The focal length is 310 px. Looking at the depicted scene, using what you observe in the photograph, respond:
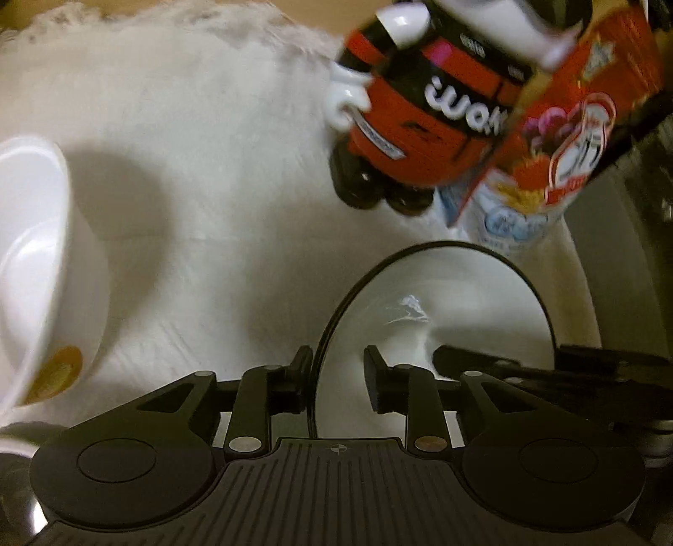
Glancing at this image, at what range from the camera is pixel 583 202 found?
0.894 feet

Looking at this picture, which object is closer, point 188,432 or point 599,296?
point 188,432

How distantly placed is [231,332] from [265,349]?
0.074 ft

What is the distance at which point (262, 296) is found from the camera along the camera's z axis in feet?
0.631

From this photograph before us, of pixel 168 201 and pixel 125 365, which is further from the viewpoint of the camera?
pixel 168 201

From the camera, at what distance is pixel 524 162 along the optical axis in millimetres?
158

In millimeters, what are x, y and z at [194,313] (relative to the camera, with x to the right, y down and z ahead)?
(-85, 20, 174)

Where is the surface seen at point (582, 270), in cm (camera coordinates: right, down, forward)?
(26.3, -0.9, 26.6)

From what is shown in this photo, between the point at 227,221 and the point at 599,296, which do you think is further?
the point at 599,296

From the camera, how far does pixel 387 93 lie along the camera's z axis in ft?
0.498

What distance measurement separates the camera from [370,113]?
6.54 inches

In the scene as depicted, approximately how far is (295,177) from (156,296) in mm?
131

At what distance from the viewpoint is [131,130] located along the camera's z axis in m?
0.163

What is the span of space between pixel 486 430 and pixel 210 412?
74 mm

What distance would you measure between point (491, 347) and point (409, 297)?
60 mm

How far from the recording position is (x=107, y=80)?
0.141m

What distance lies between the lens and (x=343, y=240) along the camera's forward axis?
22.6cm
